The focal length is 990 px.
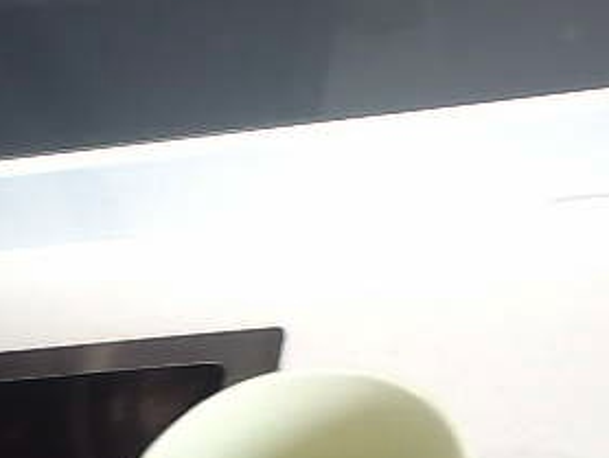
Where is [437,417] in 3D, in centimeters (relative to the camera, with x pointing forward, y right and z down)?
(26.7, 3.5, 5.0)

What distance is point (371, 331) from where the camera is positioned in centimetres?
46.6

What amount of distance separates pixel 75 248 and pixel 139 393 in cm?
16.4

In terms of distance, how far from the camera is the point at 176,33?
54.2cm

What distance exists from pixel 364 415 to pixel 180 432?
0.170ft

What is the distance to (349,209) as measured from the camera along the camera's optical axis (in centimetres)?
56.1

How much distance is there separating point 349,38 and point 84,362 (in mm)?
218

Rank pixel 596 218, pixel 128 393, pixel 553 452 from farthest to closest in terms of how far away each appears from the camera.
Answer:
1. pixel 596 218
2. pixel 128 393
3. pixel 553 452

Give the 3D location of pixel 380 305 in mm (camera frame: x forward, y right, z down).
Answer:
(485, 37, 37)

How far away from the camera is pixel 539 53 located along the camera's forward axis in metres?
0.529

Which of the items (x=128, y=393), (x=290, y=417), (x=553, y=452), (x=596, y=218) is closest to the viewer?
(x=290, y=417)

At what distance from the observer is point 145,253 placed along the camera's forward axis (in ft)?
1.878

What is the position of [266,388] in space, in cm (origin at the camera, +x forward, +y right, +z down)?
(29.1, -1.1, 4.6)

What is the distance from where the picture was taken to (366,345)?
0.458 m

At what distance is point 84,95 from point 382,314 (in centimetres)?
21.8

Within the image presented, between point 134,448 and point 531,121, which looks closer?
point 134,448

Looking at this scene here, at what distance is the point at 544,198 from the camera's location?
0.545 meters

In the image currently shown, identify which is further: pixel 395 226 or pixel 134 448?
pixel 395 226

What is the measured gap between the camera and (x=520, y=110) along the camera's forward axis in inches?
20.73

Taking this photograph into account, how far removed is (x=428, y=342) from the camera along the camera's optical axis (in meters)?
0.451

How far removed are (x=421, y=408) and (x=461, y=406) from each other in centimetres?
14.3

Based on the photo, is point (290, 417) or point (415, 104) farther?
point (415, 104)

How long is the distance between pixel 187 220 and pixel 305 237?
0.071m
